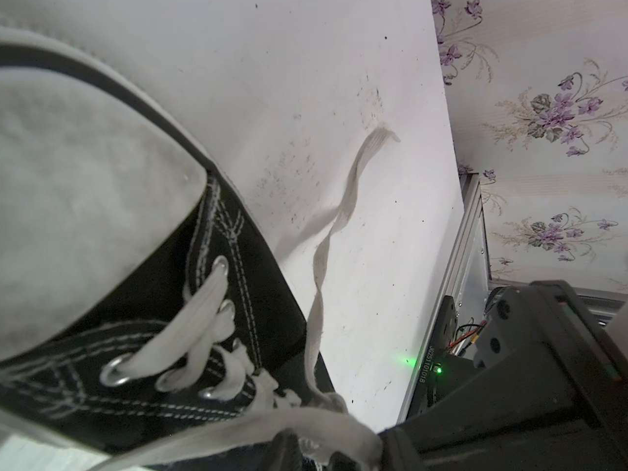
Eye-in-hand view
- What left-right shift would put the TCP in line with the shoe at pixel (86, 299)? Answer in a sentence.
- The left-right offset of the shoe at pixel (86, 299) with respect to the end effector is 5.8 cm to the left.
